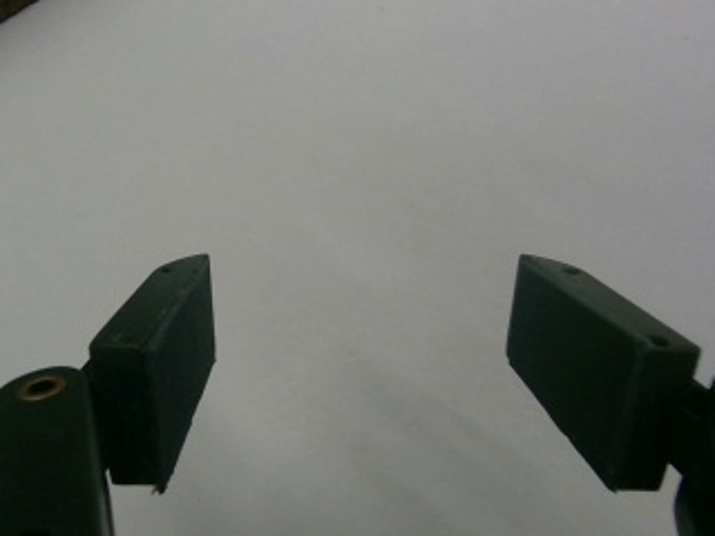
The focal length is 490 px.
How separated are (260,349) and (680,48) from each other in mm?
218

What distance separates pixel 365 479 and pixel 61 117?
0.765 feet

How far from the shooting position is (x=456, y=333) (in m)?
0.167

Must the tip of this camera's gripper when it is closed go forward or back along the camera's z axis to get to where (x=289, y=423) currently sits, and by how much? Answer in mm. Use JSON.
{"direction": "forward", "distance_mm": 45}

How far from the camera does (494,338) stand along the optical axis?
0.543 feet

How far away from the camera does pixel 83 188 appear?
0.217 m

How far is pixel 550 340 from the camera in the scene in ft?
0.297

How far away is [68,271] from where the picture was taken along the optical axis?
19.5 cm

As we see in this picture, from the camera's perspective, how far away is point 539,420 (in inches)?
5.97

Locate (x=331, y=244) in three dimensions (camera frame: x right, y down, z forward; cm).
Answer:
(-1.0, -0.9, 18.9)

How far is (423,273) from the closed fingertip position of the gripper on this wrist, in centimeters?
7.1

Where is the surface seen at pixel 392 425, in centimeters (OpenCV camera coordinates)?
(1.1, 5.0, 15.4)

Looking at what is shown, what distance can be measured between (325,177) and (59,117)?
0.504 feet

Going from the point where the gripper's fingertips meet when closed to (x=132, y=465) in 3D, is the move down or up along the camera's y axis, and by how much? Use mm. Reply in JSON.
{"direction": "down", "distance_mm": 22}

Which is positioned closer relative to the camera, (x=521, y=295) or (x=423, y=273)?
(x=521, y=295)

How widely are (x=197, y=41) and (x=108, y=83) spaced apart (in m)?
0.054

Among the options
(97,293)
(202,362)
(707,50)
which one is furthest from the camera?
(707,50)

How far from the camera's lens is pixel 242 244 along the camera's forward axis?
19.3cm

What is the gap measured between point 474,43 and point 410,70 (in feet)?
0.111

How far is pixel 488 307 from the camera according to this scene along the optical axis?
0.171m

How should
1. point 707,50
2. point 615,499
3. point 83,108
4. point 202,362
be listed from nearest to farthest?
point 202,362, point 615,499, point 707,50, point 83,108

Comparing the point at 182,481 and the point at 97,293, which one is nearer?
the point at 182,481

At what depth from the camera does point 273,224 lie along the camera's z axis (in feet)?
0.644

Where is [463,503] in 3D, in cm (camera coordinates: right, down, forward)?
(3.0, 6.8, 14.2)

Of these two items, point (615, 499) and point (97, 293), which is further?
point (97, 293)

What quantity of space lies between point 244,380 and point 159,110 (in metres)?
0.151

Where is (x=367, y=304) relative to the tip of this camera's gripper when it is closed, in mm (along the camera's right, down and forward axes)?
(4, 7, 63)
